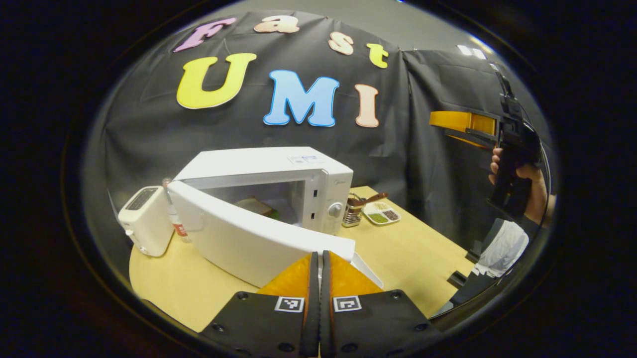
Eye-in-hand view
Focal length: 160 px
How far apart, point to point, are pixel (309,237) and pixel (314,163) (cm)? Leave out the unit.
28.3

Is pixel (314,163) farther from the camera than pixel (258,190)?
no

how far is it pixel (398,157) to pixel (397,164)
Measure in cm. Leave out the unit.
5.0

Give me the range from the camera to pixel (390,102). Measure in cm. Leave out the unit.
84.5

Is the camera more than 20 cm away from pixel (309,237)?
no

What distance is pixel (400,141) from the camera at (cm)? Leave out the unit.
93.2

